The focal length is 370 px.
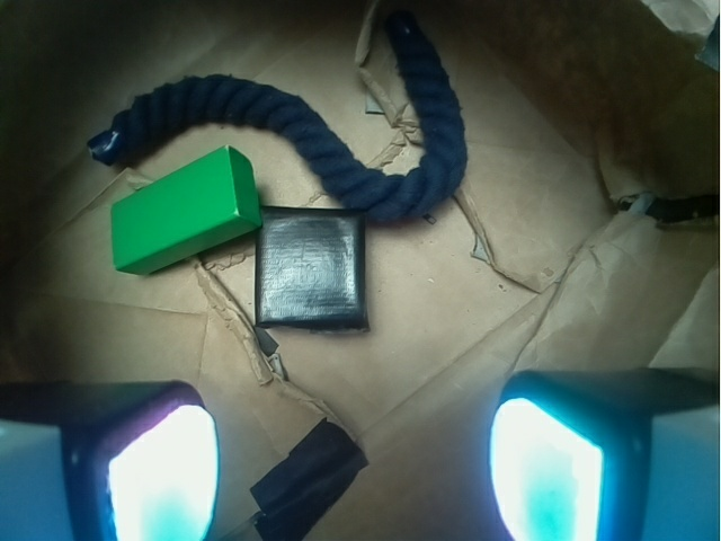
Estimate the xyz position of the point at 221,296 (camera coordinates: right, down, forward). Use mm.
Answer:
(-51, 9, 156)

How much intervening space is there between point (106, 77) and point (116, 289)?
9.1 centimetres

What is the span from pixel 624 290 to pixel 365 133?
0.394 feet

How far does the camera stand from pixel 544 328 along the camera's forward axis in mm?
149

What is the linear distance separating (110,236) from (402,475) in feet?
0.534

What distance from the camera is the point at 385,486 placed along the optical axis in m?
0.150

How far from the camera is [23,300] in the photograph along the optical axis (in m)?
0.161

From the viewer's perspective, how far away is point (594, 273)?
142 mm

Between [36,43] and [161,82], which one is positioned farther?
[161,82]

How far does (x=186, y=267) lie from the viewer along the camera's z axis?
16.0 cm

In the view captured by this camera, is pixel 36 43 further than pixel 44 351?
No

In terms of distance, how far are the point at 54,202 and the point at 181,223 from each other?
7.5cm

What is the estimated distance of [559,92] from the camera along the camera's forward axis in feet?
0.508

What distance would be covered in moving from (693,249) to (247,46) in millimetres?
191

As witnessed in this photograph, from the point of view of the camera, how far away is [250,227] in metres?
0.137

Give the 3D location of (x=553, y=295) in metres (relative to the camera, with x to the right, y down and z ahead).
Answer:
(0.089, 0.008, 0.153)

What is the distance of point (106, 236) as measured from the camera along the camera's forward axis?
162 mm

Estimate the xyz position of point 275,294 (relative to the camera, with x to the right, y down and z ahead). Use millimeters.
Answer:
(-25, 7, 139)

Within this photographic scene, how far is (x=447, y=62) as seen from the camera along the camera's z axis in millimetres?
161

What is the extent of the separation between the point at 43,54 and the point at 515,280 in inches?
8.17
